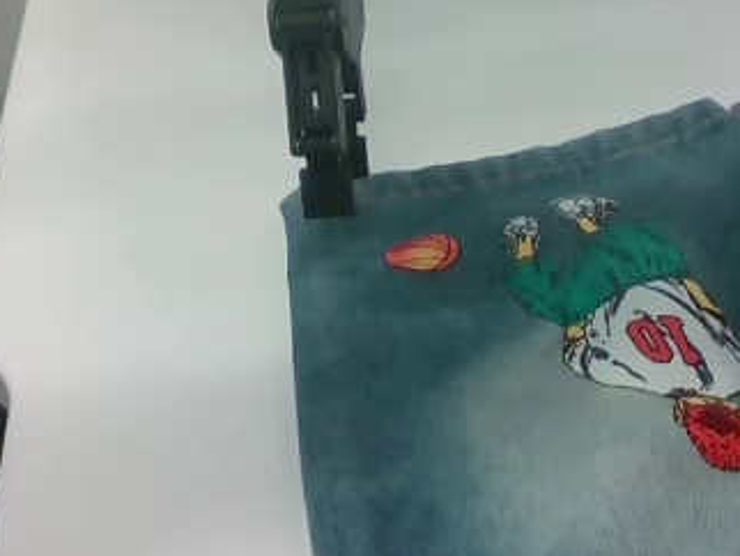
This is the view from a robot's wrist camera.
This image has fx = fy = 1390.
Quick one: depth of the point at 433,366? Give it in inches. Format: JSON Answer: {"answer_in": 17.8}
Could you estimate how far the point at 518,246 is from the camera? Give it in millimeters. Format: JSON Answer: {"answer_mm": 510}
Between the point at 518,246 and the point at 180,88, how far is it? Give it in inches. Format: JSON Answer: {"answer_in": 8.7}
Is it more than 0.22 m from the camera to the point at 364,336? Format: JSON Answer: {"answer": true}
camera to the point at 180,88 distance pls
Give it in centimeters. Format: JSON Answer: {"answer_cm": 65.9}
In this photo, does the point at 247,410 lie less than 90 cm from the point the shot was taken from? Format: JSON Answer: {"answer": true}
